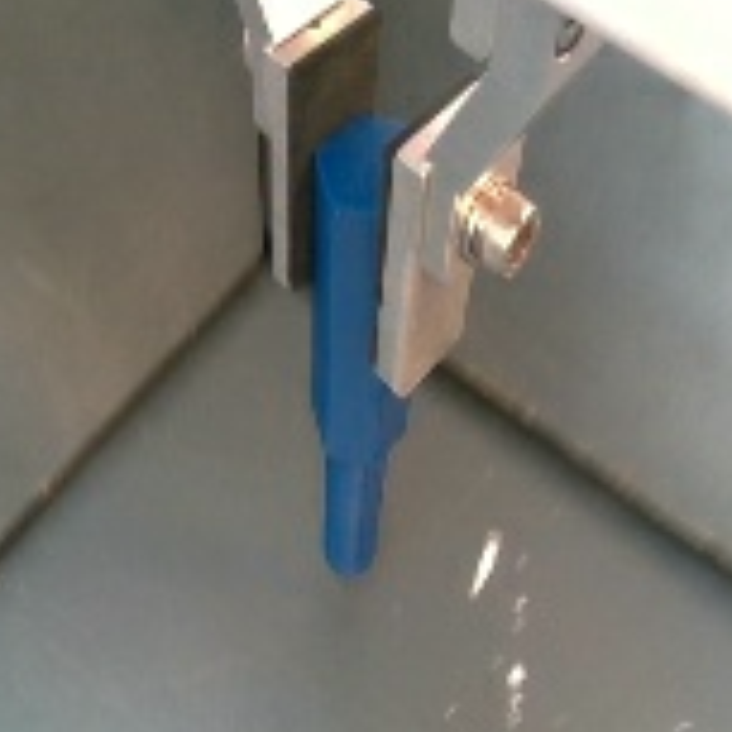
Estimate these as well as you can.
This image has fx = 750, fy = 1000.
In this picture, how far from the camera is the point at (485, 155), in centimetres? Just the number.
10.9
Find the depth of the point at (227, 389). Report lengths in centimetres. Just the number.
26.0
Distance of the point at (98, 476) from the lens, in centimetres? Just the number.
23.8
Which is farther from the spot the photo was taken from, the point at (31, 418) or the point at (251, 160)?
point at (251, 160)
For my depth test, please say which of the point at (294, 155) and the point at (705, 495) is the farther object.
point at (705, 495)
